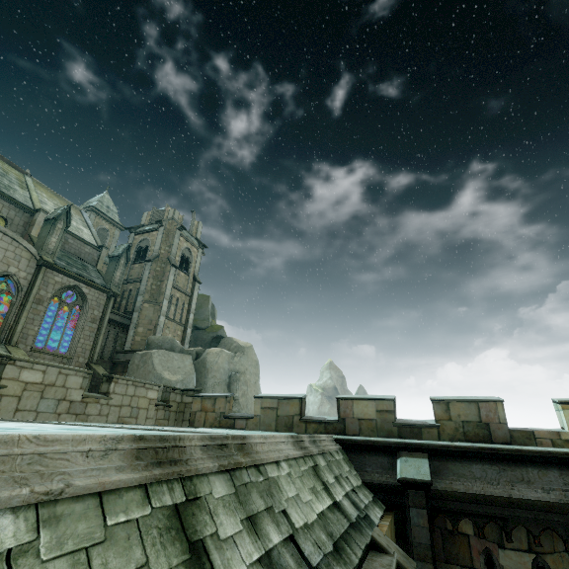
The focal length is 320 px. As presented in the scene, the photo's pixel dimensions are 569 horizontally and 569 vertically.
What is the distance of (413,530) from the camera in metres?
7.39

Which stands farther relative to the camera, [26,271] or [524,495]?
[26,271]

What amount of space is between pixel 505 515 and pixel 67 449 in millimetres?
9158

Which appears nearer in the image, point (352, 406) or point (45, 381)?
point (45, 381)

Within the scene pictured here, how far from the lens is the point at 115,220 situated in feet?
148

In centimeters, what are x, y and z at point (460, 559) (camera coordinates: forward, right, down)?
(721, 404, 632)

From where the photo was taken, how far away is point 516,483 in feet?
23.9

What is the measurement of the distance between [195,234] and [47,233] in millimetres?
16831

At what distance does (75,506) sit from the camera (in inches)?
80.3

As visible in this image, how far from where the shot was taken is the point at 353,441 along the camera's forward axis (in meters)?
8.79

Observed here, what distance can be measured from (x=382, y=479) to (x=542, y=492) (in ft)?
11.3

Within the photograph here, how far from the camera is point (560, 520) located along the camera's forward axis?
6.79m

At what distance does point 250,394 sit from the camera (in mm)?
32131

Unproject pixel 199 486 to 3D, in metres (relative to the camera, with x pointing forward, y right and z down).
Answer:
(3.10, -0.84, 1.99)

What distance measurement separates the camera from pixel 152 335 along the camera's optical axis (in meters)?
29.5

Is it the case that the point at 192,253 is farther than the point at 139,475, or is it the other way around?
the point at 192,253

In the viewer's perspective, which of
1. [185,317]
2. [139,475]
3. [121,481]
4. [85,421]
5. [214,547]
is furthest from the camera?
[185,317]

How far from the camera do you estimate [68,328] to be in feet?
93.2

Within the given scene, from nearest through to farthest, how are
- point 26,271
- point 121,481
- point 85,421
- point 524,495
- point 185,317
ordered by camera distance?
point 121,481
point 524,495
point 85,421
point 26,271
point 185,317

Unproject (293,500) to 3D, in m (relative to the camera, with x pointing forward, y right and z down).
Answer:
(4.55, 0.14, 3.12)

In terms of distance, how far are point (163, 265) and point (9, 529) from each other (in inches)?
1302

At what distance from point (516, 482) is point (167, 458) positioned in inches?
327

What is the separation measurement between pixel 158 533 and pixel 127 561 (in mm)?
344
